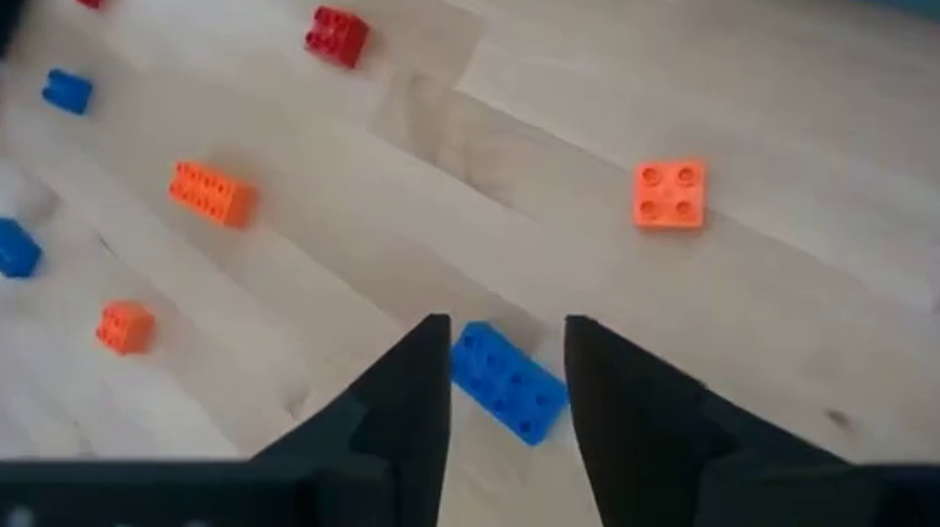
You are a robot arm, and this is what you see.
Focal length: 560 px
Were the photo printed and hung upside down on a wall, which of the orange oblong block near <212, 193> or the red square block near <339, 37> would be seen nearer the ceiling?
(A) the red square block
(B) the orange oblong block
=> B
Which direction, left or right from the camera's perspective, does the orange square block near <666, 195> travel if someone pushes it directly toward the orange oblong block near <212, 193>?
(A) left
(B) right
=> A
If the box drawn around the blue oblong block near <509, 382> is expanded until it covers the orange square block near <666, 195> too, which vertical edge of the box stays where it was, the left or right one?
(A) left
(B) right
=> A
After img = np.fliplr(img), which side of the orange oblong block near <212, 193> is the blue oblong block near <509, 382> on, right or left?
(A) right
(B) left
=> B
